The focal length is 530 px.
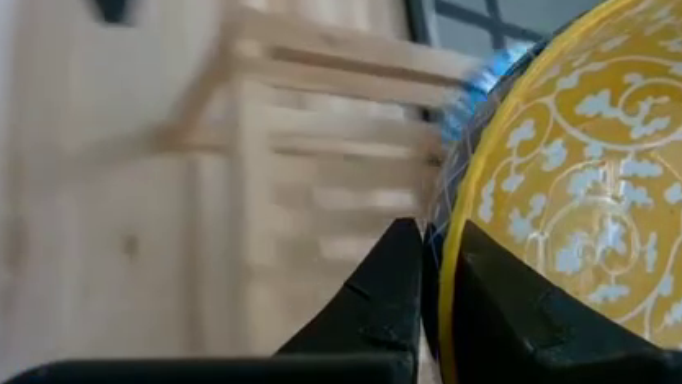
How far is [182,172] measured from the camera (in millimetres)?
416

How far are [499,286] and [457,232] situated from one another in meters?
0.017

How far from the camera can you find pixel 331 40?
0.302 metres

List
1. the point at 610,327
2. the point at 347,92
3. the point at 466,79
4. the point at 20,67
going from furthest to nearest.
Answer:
the point at 20,67, the point at 466,79, the point at 347,92, the point at 610,327

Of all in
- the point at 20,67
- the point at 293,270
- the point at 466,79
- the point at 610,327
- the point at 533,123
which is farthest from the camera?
the point at 20,67

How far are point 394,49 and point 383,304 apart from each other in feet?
0.899

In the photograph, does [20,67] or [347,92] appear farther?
[20,67]

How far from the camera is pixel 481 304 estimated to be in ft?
0.240

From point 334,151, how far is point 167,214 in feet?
0.573

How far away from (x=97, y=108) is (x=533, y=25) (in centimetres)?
224.7

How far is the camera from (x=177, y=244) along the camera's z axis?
0.400 m

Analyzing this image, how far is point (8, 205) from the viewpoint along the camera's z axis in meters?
0.358

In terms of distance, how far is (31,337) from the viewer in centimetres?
34.6

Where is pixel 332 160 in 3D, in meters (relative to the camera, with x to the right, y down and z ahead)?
(-0.004, -0.017, 0.281)

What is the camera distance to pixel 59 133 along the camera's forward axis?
0.383m

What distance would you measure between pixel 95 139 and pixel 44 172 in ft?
0.127

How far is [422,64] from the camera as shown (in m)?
0.330

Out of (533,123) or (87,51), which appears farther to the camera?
(87,51)

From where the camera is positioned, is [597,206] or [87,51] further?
[87,51]

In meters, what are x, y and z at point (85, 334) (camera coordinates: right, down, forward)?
(-0.160, 0.089, 0.359)

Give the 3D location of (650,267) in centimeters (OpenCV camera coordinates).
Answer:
(8.1, 2.0, 13.3)

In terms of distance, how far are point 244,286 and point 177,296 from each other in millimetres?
166

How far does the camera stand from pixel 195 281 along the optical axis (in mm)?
400
